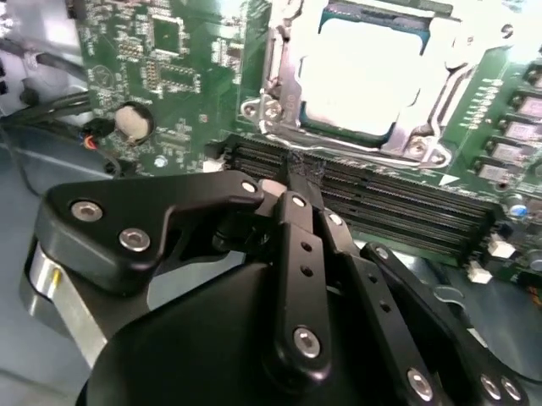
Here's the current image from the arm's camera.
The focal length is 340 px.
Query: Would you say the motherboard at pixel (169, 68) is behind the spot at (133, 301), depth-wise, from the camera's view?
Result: yes
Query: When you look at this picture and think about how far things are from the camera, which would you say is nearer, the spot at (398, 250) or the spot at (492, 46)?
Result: The closer one is the spot at (492, 46).
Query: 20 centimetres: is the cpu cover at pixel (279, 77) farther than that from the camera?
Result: no
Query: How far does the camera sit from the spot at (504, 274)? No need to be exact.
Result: It's roughly 19 centimetres from the lens.
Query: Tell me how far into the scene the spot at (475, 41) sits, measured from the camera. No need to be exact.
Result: I'd estimate 12 centimetres.
